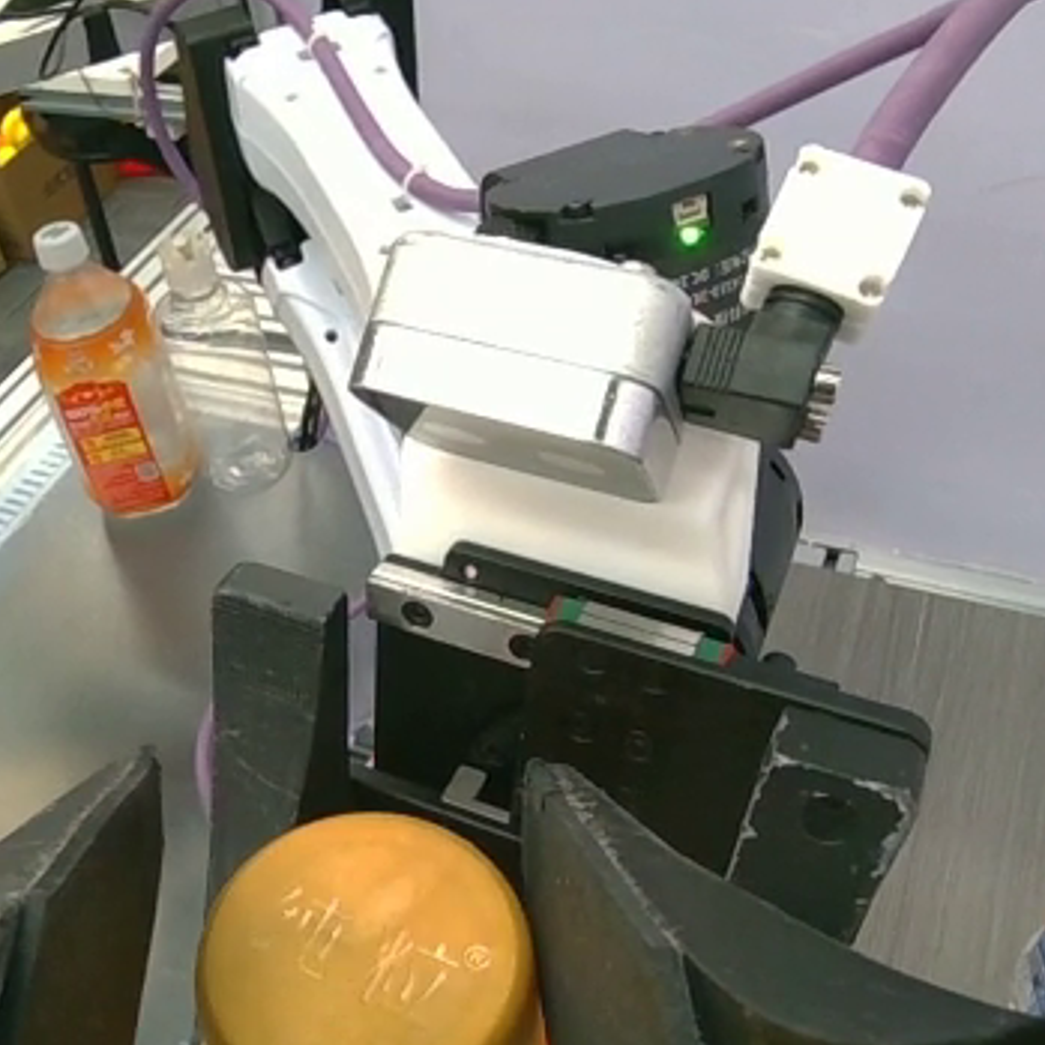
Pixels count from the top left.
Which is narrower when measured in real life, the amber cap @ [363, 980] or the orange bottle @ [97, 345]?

The amber cap.

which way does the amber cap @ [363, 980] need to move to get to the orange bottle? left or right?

Left.

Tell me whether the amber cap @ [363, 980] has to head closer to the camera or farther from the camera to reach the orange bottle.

Farther.

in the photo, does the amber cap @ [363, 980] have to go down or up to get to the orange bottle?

Up.

